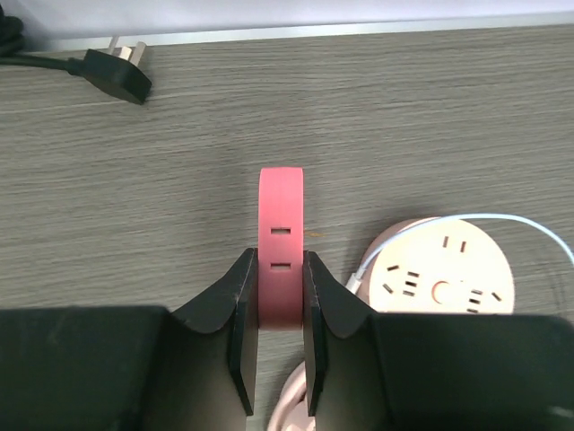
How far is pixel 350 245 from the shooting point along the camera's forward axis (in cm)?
25.6

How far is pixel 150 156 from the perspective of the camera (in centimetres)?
24.9

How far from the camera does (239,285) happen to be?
0.324 ft

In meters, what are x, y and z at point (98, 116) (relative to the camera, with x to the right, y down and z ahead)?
(-0.135, -0.070, 0.248)

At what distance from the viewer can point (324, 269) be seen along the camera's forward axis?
0.12m

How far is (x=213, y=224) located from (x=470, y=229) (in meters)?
0.17

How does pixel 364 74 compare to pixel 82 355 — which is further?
pixel 364 74

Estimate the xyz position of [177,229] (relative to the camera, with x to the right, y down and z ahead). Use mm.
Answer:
(-78, 10, 247)

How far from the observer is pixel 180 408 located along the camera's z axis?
42 mm

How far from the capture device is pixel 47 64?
236mm

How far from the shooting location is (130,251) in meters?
0.24

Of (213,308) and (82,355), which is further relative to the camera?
(213,308)

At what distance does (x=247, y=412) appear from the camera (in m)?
0.09

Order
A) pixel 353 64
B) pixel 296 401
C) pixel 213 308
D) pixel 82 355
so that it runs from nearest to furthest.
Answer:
pixel 82 355
pixel 213 308
pixel 296 401
pixel 353 64

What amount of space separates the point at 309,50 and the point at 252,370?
242 millimetres

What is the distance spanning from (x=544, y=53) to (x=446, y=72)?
0.282ft

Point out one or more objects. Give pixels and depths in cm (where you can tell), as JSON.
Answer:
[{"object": "red plug", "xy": [281, 247], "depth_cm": 12.7}, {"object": "black cord plug", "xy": [112, 72]}, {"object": "pink round socket", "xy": [444, 274], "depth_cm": 23.0}]

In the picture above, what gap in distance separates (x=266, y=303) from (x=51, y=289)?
0.632ft
